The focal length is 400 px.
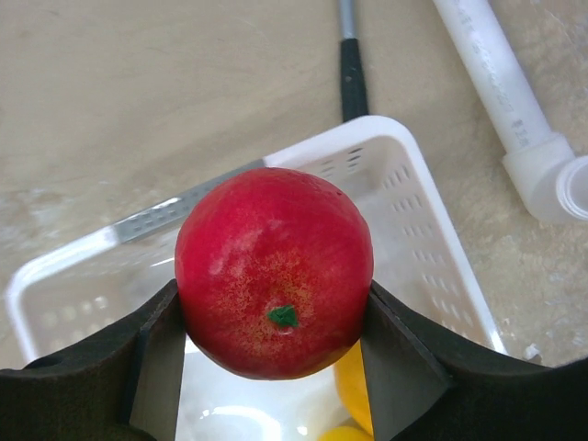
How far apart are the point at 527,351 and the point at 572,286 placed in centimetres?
4.9

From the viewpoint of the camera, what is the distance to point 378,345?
121 millimetres

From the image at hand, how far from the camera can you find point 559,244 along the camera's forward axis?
25.4cm

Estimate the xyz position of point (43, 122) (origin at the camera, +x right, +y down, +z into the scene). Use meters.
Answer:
(-0.181, -0.070, 0.280)

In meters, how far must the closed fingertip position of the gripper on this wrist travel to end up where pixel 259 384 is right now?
0.138

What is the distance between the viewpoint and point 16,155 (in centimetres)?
28.0

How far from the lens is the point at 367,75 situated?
265mm

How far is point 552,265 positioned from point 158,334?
0.248 meters

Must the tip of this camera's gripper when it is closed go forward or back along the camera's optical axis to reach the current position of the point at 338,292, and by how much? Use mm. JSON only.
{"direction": "back", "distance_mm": 30}

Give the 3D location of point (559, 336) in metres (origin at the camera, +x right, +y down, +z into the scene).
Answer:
(0.165, 0.073, 0.252)

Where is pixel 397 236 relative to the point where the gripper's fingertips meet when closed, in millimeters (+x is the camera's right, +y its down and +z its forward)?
(72, -18, 106)

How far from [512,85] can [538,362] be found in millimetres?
169

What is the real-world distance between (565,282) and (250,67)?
0.246m

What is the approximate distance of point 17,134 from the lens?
0.281 meters

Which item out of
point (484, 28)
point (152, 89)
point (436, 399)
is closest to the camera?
point (436, 399)

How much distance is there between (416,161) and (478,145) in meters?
0.107

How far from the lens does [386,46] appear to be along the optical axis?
26.5cm

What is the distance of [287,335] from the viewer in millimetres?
115

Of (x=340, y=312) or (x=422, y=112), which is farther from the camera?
(x=422, y=112)

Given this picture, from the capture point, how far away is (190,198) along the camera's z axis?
7.31 inches

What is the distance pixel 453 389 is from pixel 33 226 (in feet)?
0.983

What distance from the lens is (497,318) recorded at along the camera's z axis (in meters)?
0.255

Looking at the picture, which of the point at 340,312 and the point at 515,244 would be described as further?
the point at 515,244

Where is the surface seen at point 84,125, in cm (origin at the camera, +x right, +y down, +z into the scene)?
(-14.9, -6.8, 27.8)

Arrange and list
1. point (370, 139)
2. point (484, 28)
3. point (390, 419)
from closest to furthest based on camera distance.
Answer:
point (390, 419) → point (370, 139) → point (484, 28)

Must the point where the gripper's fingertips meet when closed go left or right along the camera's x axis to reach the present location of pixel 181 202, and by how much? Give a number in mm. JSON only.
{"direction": "left", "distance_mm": 46}
